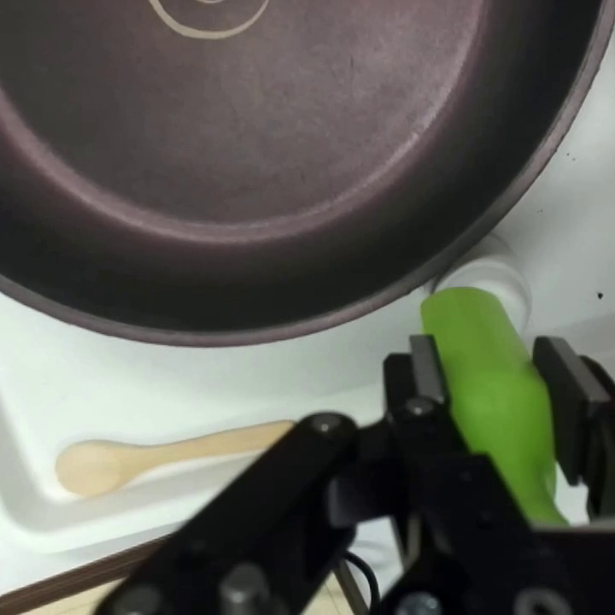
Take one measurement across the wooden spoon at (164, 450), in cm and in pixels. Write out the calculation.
Actual size: about 12.6 cm
Endpoints: (57, 475), (289, 421)
Size in the image = sqrt((289 - 57)^2 + (475 - 421)^2) = 238 px
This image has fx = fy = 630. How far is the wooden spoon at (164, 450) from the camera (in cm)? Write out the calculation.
Distance = focal length * actual size / size in the image = 630 * 12.6 / 238 = 33.4 cm
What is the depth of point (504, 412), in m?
0.149
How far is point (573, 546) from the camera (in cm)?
9.3
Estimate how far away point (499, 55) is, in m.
0.263
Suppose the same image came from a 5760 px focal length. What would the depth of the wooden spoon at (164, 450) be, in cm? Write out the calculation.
Distance = focal length * actual size / size in the image = 5760 * 12.6 / 238 = 304.9 cm
